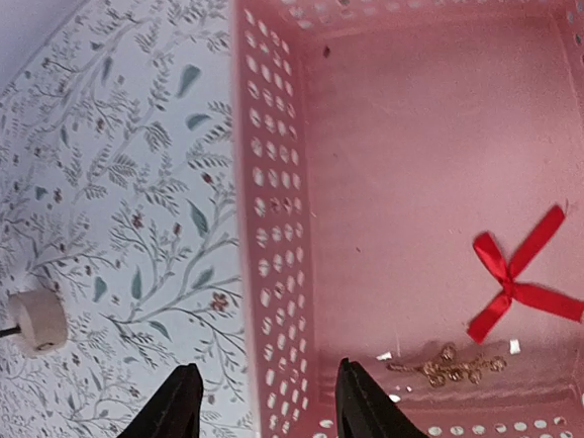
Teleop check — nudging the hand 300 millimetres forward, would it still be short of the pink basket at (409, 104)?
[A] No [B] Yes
A

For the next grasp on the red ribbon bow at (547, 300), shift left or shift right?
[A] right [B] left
A

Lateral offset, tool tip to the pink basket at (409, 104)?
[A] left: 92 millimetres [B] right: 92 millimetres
B

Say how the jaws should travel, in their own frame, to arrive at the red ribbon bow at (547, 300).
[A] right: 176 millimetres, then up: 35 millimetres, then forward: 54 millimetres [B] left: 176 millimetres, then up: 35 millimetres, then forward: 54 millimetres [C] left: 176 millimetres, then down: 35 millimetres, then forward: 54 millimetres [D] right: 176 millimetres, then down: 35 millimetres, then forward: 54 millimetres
D

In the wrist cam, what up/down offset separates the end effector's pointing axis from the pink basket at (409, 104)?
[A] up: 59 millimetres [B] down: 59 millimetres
A

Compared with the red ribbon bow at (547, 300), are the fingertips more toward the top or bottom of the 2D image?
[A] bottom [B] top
A

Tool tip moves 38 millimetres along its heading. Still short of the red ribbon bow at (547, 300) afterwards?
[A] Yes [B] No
A

